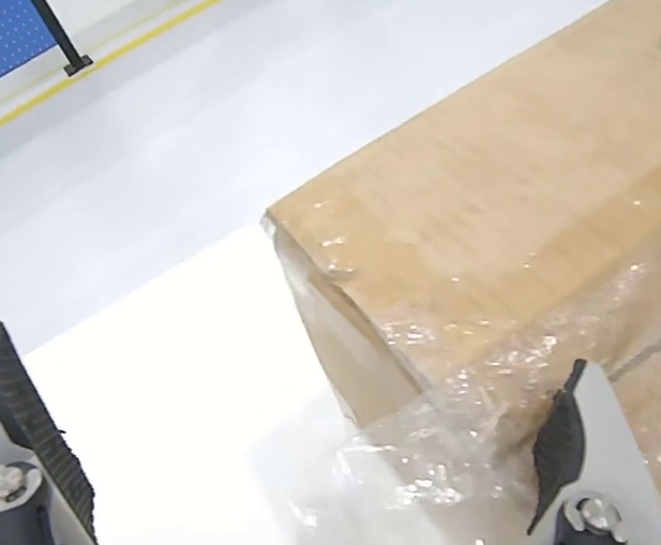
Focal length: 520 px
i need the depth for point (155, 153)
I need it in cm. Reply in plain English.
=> Its depth is about 183 centimetres.
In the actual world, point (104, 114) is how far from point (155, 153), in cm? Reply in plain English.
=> Approximately 49 centimetres.
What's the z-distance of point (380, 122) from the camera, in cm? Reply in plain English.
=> I'd say 166 centimetres.
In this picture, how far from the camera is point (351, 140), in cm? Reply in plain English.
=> Depth: 163 centimetres.
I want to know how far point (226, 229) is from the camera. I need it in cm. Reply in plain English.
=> 146 centimetres, roughly.
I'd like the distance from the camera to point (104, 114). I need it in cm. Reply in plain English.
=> Estimated at 213 centimetres.
